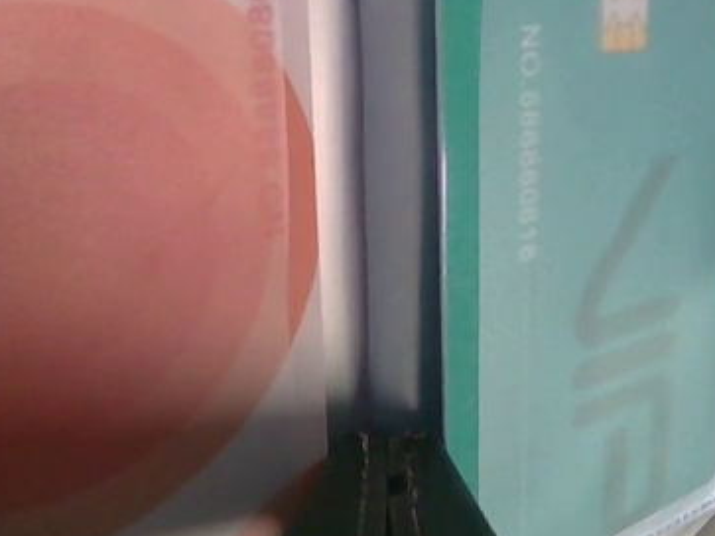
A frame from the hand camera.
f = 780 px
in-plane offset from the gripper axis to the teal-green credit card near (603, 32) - Right by 2.5 centimeters, up by 5.1 centimeters
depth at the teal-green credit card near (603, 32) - 8.9 centimeters
